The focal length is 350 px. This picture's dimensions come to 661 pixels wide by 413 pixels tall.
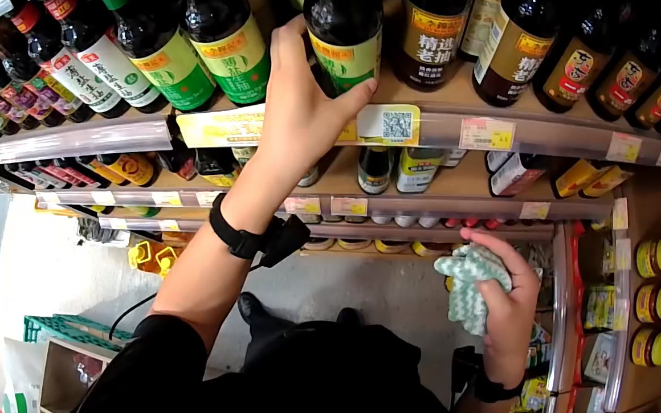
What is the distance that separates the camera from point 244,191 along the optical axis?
0.341 meters

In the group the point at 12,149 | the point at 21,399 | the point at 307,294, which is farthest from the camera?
the point at 307,294

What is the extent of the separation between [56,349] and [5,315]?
57.58 inches

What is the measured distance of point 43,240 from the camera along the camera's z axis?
1.718m

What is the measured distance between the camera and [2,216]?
6.137 ft

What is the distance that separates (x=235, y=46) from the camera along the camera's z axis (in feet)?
0.955

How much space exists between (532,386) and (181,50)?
63.92 inches

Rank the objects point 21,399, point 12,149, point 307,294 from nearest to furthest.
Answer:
point 12,149
point 21,399
point 307,294

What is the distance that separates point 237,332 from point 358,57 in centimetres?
149.4

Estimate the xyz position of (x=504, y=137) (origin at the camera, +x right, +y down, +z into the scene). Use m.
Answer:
(0.219, -0.083, 0.392)

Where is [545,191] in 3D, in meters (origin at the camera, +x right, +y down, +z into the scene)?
(0.473, -0.031, 0.661)

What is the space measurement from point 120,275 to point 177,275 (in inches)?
64.67

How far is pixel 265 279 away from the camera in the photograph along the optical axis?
1.589m

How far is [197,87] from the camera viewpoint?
36.5 centimetres

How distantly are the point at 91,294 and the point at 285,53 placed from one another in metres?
1.963

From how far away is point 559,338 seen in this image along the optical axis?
0.871 meters

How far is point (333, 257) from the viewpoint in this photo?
63.28 inches

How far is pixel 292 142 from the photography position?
0.311 m

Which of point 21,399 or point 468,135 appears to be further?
point 21,399

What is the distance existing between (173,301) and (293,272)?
1.236m

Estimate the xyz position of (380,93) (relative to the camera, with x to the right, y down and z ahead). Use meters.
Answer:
(0.063, -0.133, 0.403)
